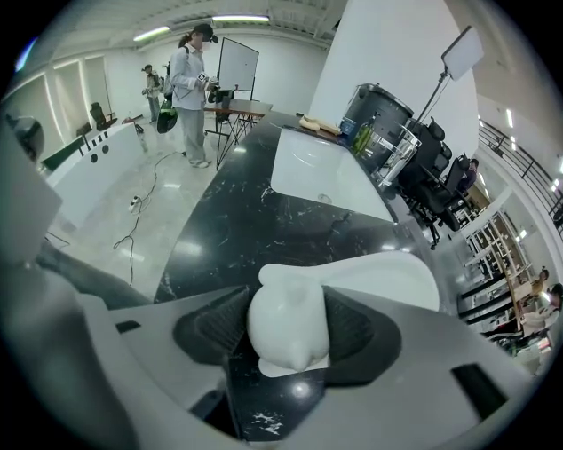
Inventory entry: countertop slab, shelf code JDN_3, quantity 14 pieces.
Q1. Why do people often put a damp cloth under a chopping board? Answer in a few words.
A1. To stop it slipping

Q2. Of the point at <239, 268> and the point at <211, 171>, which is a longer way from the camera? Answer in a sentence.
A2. That would be the point at <211, 171>.

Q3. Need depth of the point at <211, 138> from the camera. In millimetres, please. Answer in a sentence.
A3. It's about 2069 mm away.

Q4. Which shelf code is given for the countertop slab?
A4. JDN_3

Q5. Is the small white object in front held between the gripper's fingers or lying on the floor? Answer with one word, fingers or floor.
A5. Fingers

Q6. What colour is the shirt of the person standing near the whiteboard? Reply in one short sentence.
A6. The shirt is white.

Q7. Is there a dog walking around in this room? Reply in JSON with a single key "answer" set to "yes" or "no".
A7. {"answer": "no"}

